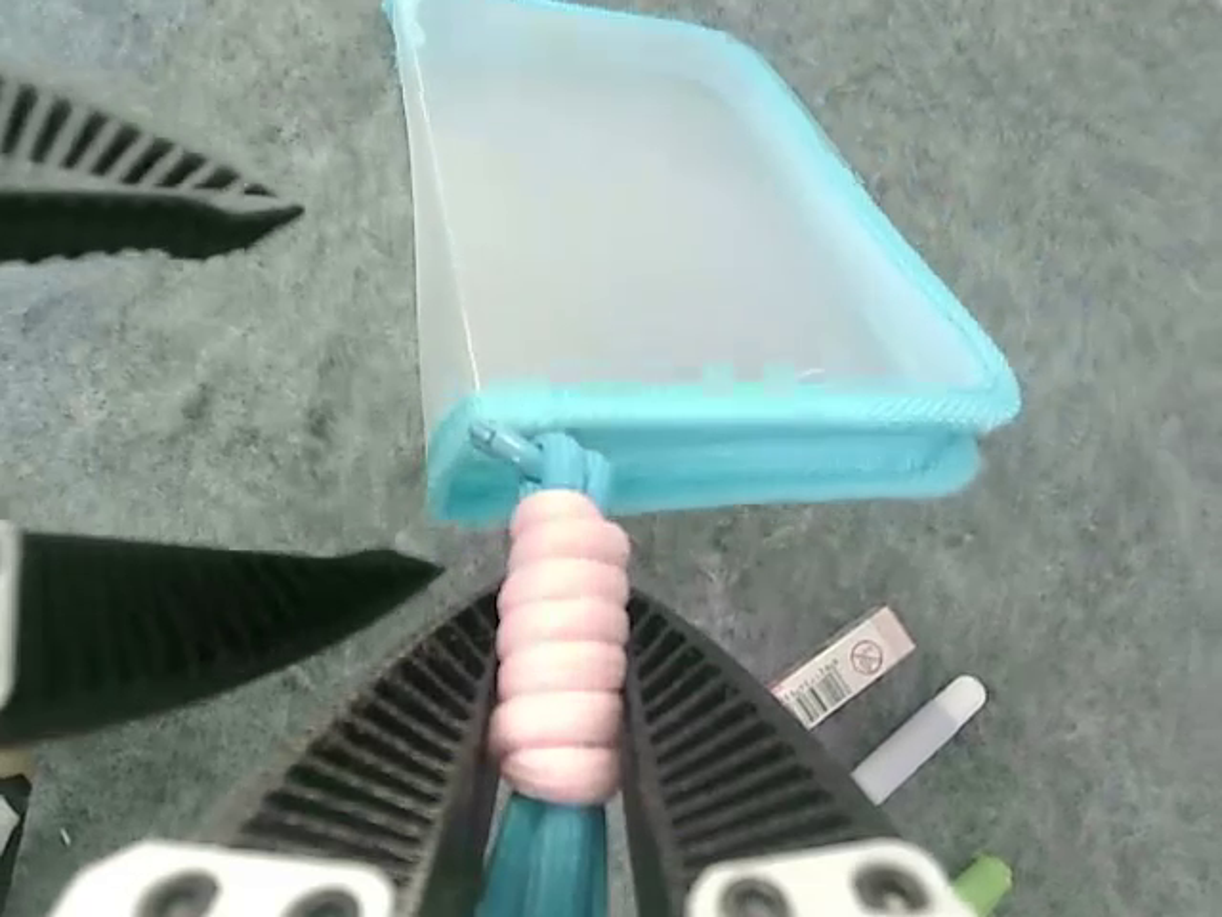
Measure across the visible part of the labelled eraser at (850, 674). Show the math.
True size ≈ 1.7 cm
Edges: (829, 646), (862, 690)
Apparent size = √((862 - 829)² + (690 - 646)²) = 55 px
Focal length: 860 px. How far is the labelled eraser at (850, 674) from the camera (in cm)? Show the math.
Distance = focal length × true size / apparent size = 860 × 1.7 / 55 = 26.6 cm
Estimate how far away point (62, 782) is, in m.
0.25
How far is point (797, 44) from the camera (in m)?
0.32
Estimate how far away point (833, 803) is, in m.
0.09
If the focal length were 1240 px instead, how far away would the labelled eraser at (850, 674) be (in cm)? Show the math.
Distance = focal length × true size / apparent size = 1240 × 1.7 / 55 = 38.3 cm
